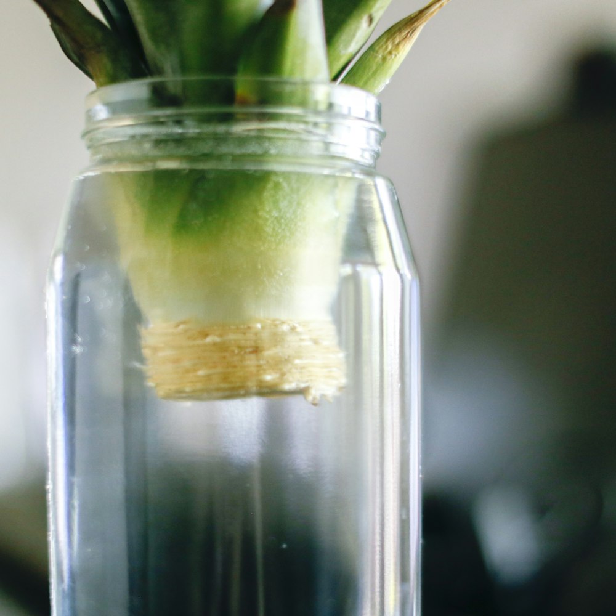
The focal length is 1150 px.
Query: Looking at this photo, what's the depth of the threaded glass neck located at [233, 121]? Tell me briefly.
Result: 23.8 cm from the camera.
Query: Less than 10 cm from the camera: is that where the plant stem base located at [243, 360] is?
Result: No
Query: the camera and pixel [335, 23] more than 10 cm apart?
Result: Yes
Query: Let me know the depth of pixel [364, 113]. Tell me briefly.
Result: Maybe 24.8 cm.
Query: Is pixel [392, 255] nearer than 12 cm to the camera or not?
Result: No
Query: What distance separates pixel [310, 171] from the camera? Tell me briefly.
Result: The camera is 24.3 cm from pixel [310, 171].
Query: Let me check the distance from the threaded glass neck located at [233, 121] to the plant stem base located at [243, 360]. Tell me briefly.
Result: Somewhere around 5.0 cm.
